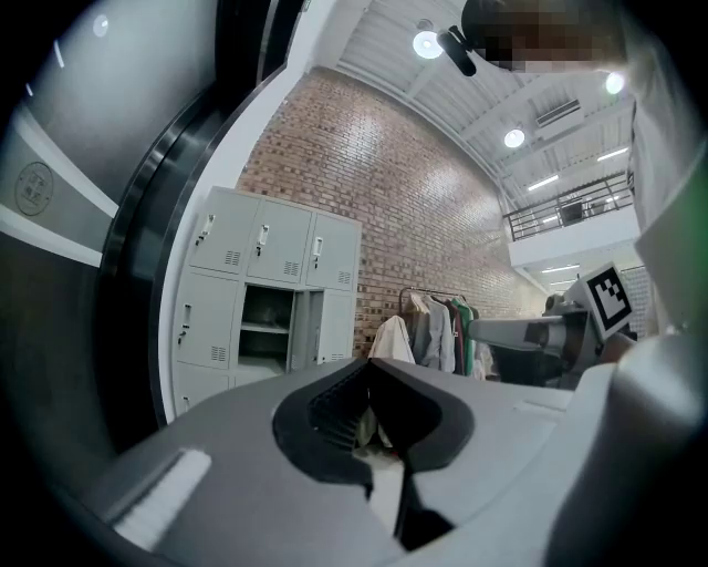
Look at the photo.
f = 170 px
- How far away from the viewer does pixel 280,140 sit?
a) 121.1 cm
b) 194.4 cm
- a
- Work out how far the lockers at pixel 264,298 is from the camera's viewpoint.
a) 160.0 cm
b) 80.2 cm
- b
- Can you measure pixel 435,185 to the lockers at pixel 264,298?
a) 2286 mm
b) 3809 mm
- a
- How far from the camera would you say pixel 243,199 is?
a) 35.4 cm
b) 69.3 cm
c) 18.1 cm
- b
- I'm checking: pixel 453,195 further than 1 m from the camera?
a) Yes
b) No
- a
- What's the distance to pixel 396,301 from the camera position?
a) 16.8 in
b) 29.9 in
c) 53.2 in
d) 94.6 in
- c
